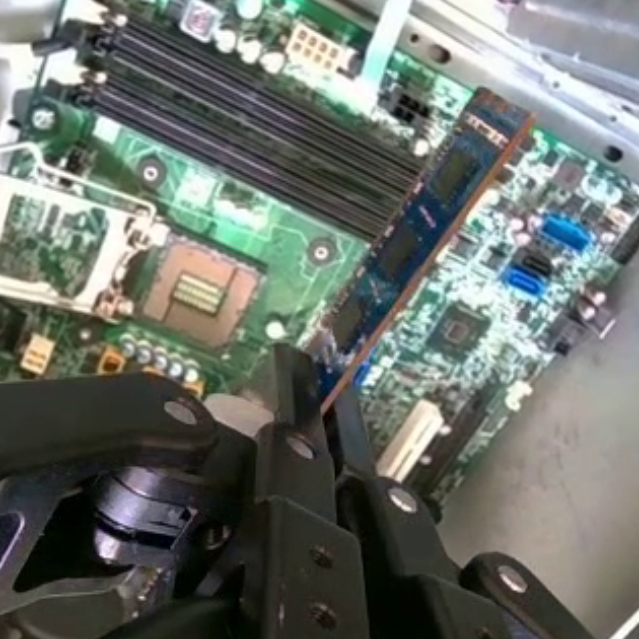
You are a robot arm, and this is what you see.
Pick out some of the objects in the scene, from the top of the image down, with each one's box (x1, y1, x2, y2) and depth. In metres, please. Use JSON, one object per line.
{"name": "blue plastic object", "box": [542, 213, 592, 254], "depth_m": 0.329}
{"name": "blue plastic object", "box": [501, 264, 548, 298], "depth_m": 0.335}

